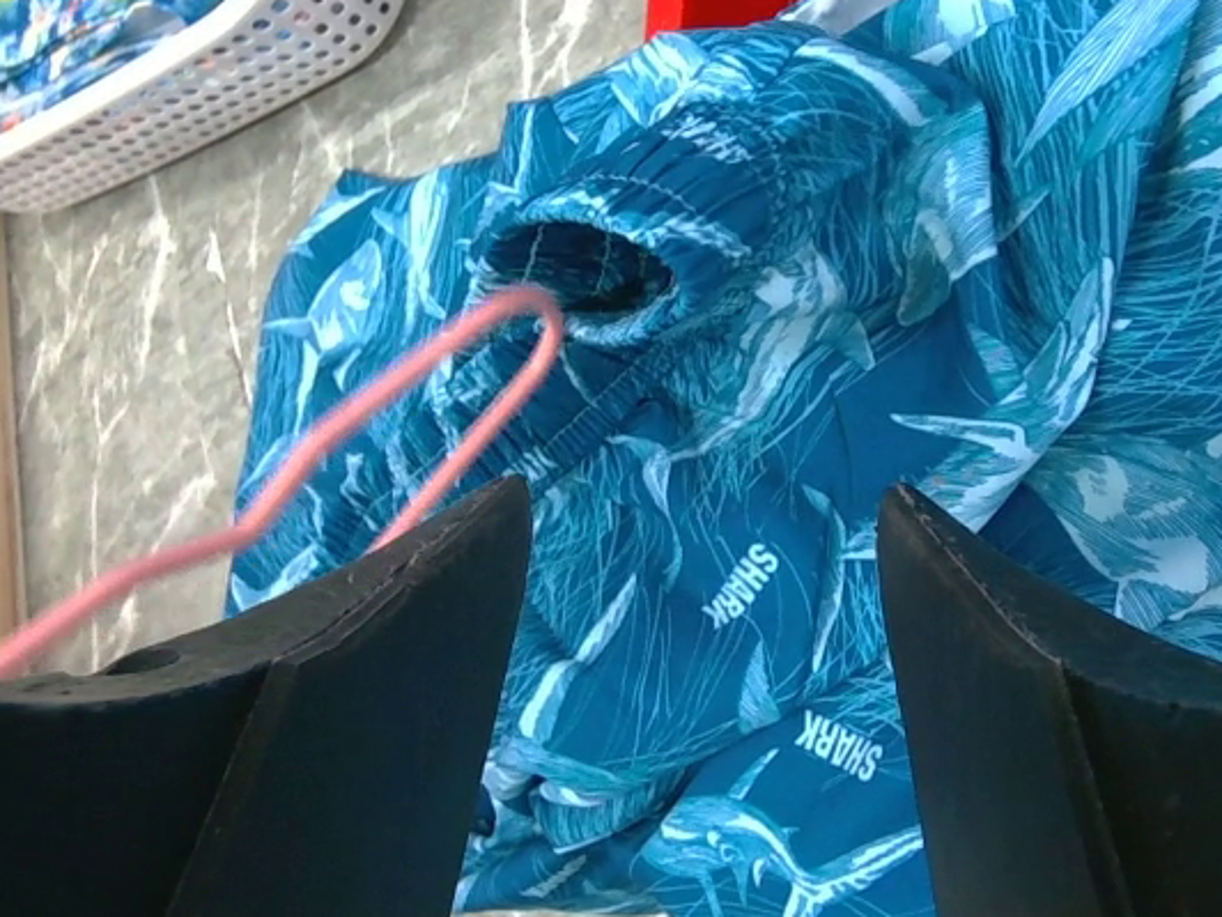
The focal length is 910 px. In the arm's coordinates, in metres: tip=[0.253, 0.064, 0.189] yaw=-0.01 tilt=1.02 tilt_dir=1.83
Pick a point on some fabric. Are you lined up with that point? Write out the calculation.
Fabric: at (949, 230)
Spot straight below the gripper: (834, 496)
Error right in the image ≈ 0.031 m
Error up in the image ≈ 0.057 m
Image right, in the arm's axes = (cos(yaw), sin(yaw)) = (cos(-0.01), sin(-0.01)) = (1.000, -0.010)
Image up, in the arm's axes = (-sin(yaw), cos(yaw)) = (0.010, 1.000)
Move = error right × image right + error up × image up = 0.031 × (1.000, -0.010) + 0.057 × (0.010, 1.000) = (0.032, 0.057) m
Goal = tip + move = (0.253, 0.064) + (0.032, 0.057) = (0.285, 0.121) m
Distance to move = √(0.032² + 0.057²) = 0.065 m
Lined up (within 0.02 m)? 0.065 ≥ 0.02, so no
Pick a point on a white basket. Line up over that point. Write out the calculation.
White basket: at (315, 5)
Spot straight below the gripper: (834, 496)
Error right in the image ≈ -0.234 m
Error up in the image ≈ 0.198 m
Image right, in the arm's axes = (cos(yaw), sin(yaw)) = (cos(-0.01), sin(-0.01)) = (1.000, -0.010)
Image up, in the arm's axes = (-sin(yaw), cos(yaw)) = (0.010, 1.000)
Move = error right × image right + error up × image up = -0.234 × (1.000, -0.010) + 0.198 × (0.010, 1.000) = (-0.232, 0.200) m
Goal = tip + move = (0.253, 0.064) + (-0.232, 0.200) = (0.021, 0.264) m
Distance to move = √((-0.232)² + 0.200²) = 0.306 m
Lined up to begin with (within 0.02 m)? 0.306 ≥ 0.02, so no
